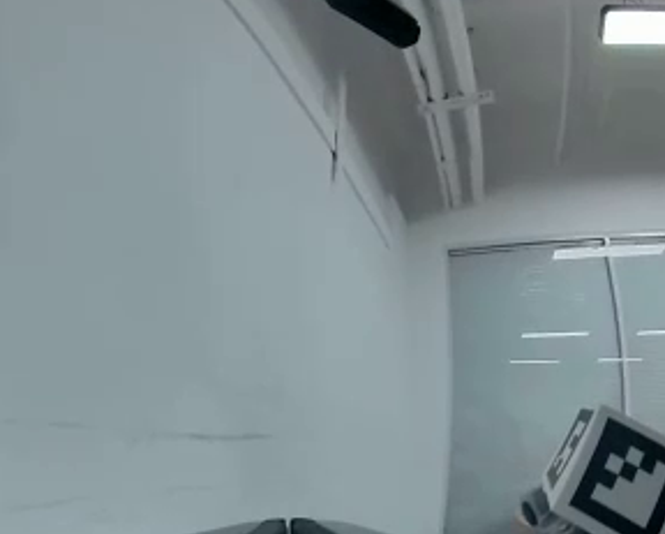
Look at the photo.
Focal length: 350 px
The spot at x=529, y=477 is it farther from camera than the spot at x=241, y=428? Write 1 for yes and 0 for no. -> 1
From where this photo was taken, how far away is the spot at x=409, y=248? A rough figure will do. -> about 252cm
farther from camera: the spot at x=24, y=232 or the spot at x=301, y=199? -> the spot at x=301, y=199
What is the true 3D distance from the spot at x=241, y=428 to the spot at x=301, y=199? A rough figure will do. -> about 70cm
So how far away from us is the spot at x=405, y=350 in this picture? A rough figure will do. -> about 208cm
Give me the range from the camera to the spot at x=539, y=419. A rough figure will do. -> about 178cm
